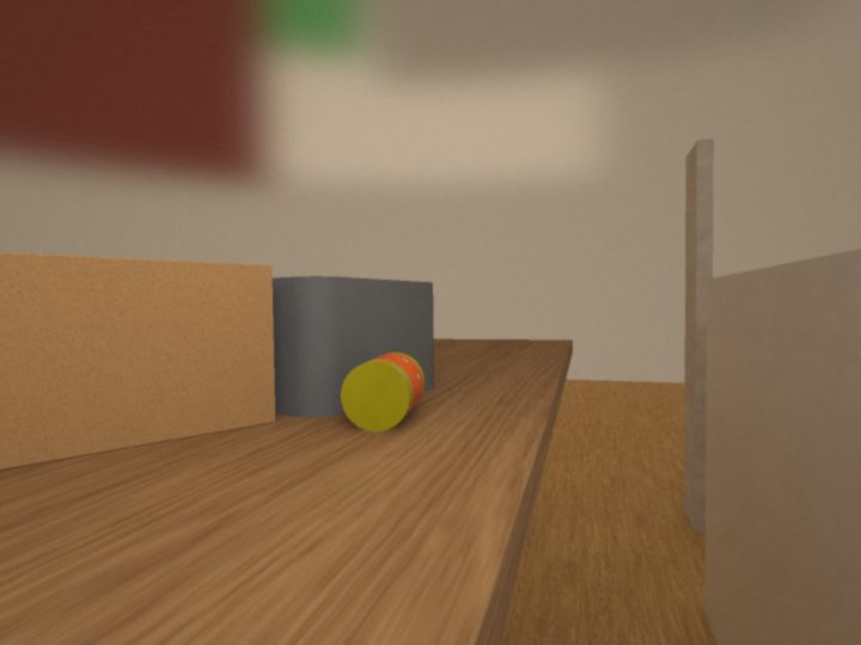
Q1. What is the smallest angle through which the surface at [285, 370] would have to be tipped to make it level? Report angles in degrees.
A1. 90 degrees

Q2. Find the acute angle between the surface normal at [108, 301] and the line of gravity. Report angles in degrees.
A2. 90 degrees

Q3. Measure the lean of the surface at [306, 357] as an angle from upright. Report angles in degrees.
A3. 0 degrees

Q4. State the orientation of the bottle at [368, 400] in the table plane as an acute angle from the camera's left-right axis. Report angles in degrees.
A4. 82 degrees

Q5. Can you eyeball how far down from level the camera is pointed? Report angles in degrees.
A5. 2 degrees

